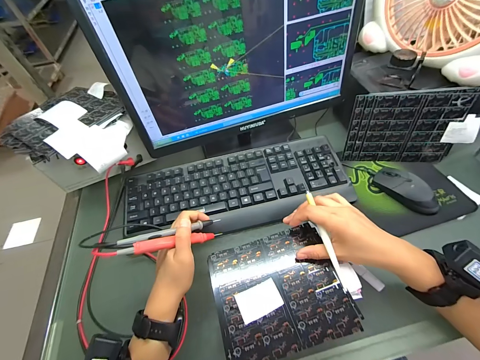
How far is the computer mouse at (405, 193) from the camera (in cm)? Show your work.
Opposite edges: (378, 170), (438, 210)
True size ~ 13.7 cm
Apparent size = sqrt((438 - 378)**2 + (210 - 170)**2) = 72 px
Focal length ~ 230 px
Depth = focal length * true size / apparent size = 230 * 13.7 / 72 = 43.8 cm
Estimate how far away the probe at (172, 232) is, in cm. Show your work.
Opposite edges: (116, 244), (220, 220)
True size ~ 14.9 cm
Apparent size = sqrt((220 - 116)**2 + (244 - 220)**2) = 107 px
Depth = focal length * true size / apparent size = 230 * 14.9 / 107 = 32.0 cm
